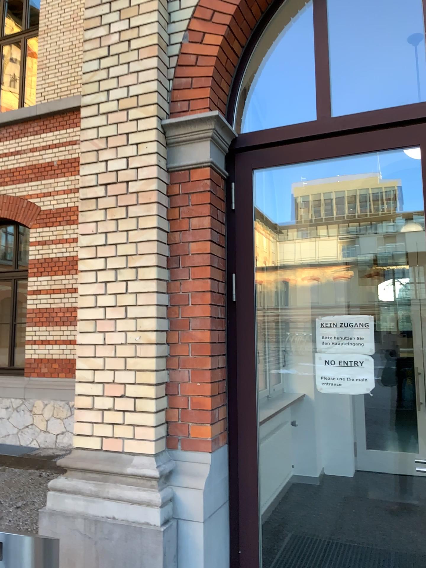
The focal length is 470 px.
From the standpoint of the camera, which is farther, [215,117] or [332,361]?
[215,117]

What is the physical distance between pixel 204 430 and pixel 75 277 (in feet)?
3.69

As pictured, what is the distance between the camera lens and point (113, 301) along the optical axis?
260 centimetres

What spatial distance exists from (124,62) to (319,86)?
115 centimetres

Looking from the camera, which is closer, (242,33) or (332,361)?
(332,361)

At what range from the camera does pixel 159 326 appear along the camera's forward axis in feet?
8.19

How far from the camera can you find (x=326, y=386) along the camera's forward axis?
2.55m

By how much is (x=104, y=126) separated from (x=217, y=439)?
1.88 m

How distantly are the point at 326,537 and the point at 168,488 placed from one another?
7.06 feet

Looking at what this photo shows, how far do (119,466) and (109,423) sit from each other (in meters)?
0.23

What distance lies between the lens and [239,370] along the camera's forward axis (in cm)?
264

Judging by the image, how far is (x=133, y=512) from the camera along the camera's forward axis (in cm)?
231

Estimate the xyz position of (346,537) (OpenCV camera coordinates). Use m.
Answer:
(1.09, 2.11, 3.83)

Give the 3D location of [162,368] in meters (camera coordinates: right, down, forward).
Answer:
(-0.26, 0.48, 2.48)

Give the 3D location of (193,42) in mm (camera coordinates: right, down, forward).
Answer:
(-113, -1393, 2781)

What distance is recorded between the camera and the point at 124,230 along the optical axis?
262 cm

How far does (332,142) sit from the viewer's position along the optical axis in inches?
103

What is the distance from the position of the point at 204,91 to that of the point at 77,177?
902 millimetres

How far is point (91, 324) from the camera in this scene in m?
2.64

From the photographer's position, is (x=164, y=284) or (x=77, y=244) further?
(x=77, y=244)

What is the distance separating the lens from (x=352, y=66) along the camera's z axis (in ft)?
14.3
